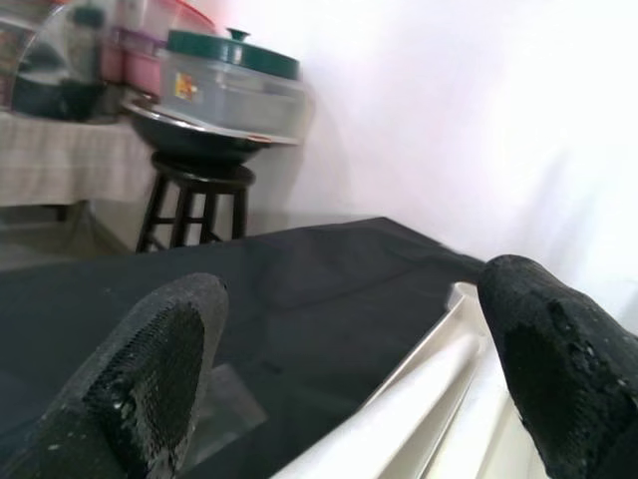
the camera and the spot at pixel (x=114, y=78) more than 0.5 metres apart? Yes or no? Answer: yes
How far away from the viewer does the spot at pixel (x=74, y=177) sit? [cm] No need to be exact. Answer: about 99 centimetres
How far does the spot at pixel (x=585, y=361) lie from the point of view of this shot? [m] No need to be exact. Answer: about 0.06 metres
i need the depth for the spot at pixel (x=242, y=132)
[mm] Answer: about 875 millimetres
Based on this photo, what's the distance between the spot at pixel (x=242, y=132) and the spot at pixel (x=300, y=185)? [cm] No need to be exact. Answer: about 23 centimetres
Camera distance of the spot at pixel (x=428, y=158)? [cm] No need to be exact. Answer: about 83 centimetres
